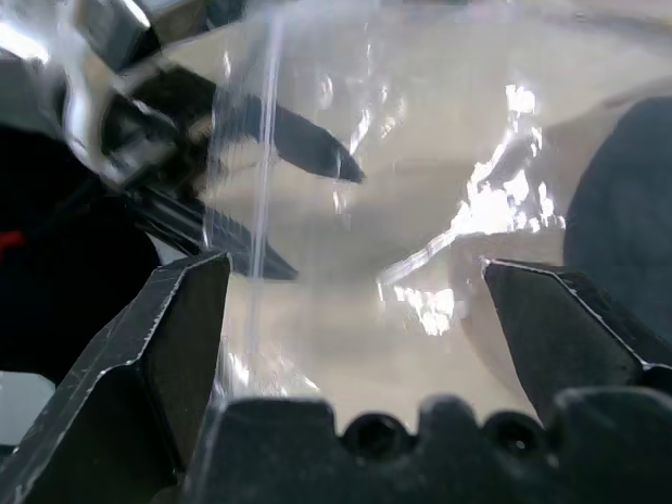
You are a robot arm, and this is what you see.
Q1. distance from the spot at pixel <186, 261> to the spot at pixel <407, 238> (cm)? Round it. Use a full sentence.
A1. distance from the spot at pixel <186, 261> to the spot at pixel <407, 238> is roughly 20 cm

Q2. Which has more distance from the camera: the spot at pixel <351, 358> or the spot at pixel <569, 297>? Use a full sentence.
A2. Out of the spot at pixel <569, 297> and the spot at pixel <351, 358>, the one further from the camera is the spot at pixel <351, 358>.

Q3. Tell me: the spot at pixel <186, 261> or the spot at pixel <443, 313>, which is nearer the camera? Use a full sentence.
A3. The spot at pixel <186, 261> and the spot at pixel <443, 313> differ in depth, and the closer of them is the spot at pixel <186, 261>.

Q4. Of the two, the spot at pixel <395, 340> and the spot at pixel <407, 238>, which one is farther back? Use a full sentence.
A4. Checking the spot at pixel <395, 340> against the spot at pixel <407, 238>, the farther from the camera turns out to be the spot at pixel <407, 238>.

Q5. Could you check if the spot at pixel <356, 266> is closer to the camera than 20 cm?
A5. No.

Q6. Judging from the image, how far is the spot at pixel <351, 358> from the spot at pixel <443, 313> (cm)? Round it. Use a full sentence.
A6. The distance from the spot at pixel <351, 358> to the spot at pixel <443, 313> is 6 cm.

